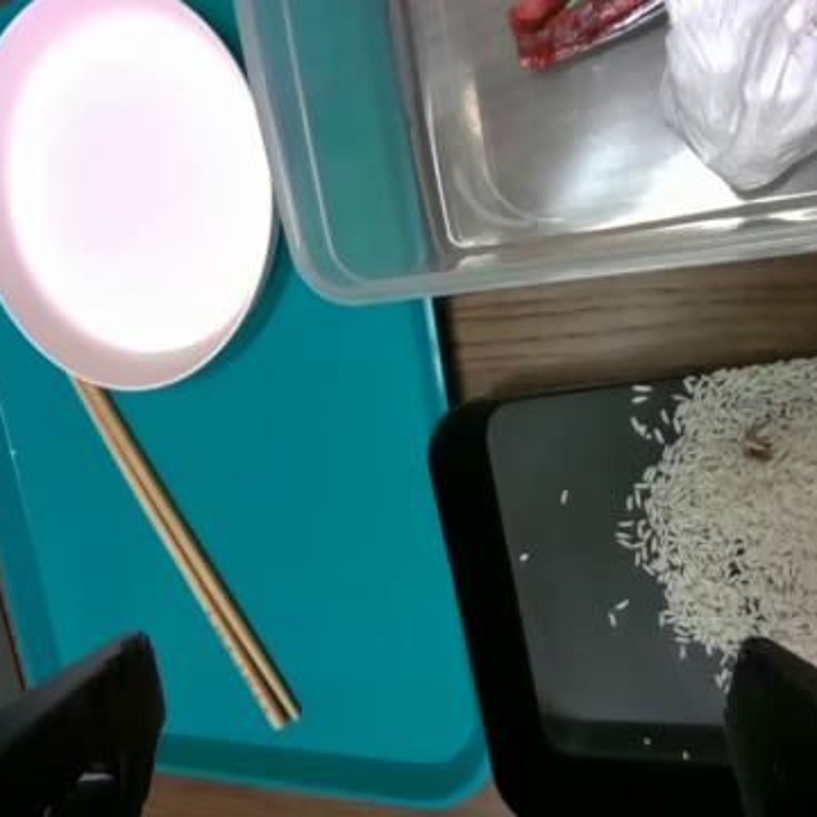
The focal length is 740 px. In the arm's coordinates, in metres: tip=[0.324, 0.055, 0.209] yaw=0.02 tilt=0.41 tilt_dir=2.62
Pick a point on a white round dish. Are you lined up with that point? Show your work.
White round dish: at (116, 171)
Where the gripper would land: (633, 384)
Offset right in the picture ≈ -0.254 m
Offset up in the picture ≈ 0.087 m
Picture right, in the arm's axes = (cos(yaw), sin(yaw)) = (cos(0.02), sin(0.02)) = (1.000, 0.020)
Picture up, in the arm's axes = (-sin(yaw), cos(yaw)) = (-0.020, 1.000)
Move = offset right × picture right + offset up × picture up = -0.254 × (1.000, 0.020) + 0.087 × (-0.020, 1.000) = (-0.256, 0.082) m
New position = tip + move = (0.324, 0.055) + (-0.256, 0.082) = (0.068, 0.137) m
Distance to move = √((-0.256)² + 0.082²) = 0.269 m
Lined up (within 0.02 m)? 0.269 ≥ 0.02, so no
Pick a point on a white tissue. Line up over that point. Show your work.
White tissue: at (777, 60)
Where the gripper would land: (633, 384)
Offset right in the picture ≈ 0.040 m
Offset up in the picture ≈ 0.105 m
Picture right, in the arm's axes = (cos(yaw), sin(yaw)) = (cos(0.02), sin(0.02)) = (1.000, 0.020)
Picture up, in the arm's axes = (-sin(yaw), cos(yaw)) = (-0.020, 1.000)
Move = offset right × picture right + offset up × picture up = 0.040 × (1.000, 0.020) + 0.105 × (-0.020, 1.000) = (0.038, 0.106) m
New position = tip + move = (0.324, 0.055) + (0.038, 0.106) = (0.362, 0.161) m
Distance to move = √(0.038² + 0.106²) = 0.113 m
Lined up before the move (within 0.02 m)? 0.113 ≥ 0.02, so no
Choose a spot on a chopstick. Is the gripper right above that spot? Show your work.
Chopstick: at (253, 666)
Where the gripper would land: (633, 384)
Offset right in the picture ≈ -0.185 m
Offset up in the picture ≈ -0.165 m
Picture right, in the arm's axes = (cos(yaw), sin(yaw)) = (cos(0.02), sin(0.02)) = (1.000, 0.020)
Picture up, in the arm's axes = (-sin(yaw), cos(yaw)) = (-0.020, 1.000)
Move = offset right × picture right + offset up × picture up = -0.185 × (1.000, 0.020) + (-0.165) × (-0.020, 1.000) = (-0.182, -0.169) m
New position = tip + move = (0.324, 0.055) + (-0.182, -0.169) = (0.142, -0.114) m
Distance to move = √((-0.182)² + (-0.169)²) = 0.248 m
Lined up (within 0.02 m)? 0.248 ≥ 0.02, so no
